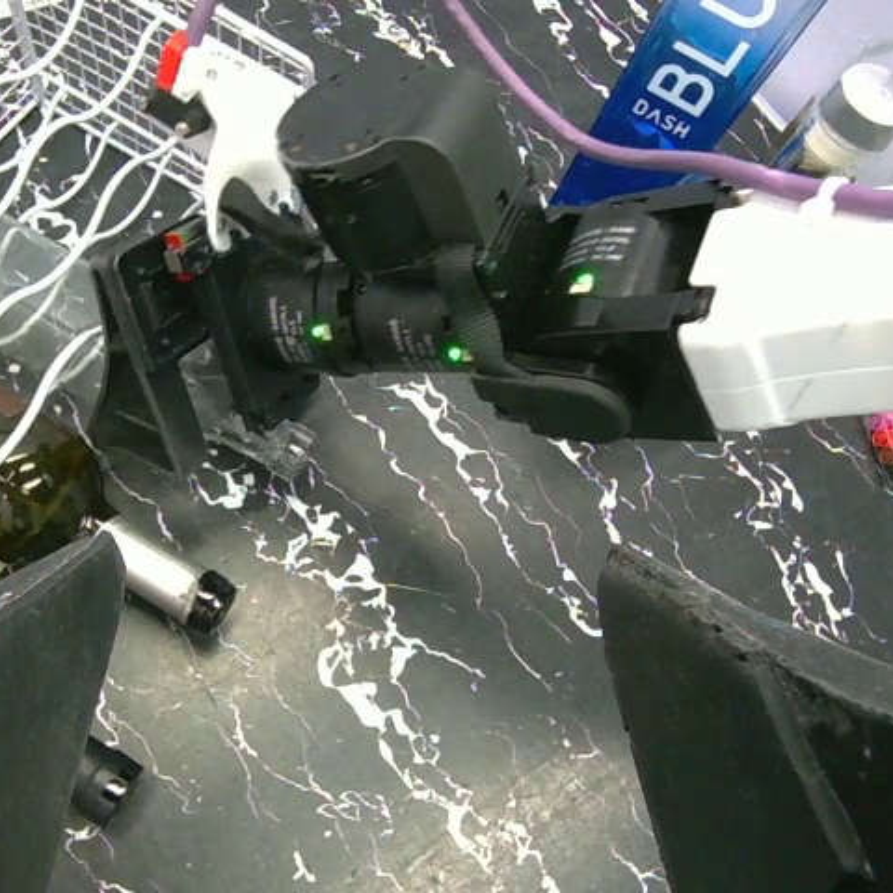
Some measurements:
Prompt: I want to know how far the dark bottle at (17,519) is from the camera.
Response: The depth is 14.2 in.

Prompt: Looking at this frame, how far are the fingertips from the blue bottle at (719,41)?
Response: The gap is 13.3 in.

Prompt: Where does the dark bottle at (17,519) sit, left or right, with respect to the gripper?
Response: My answer: left.

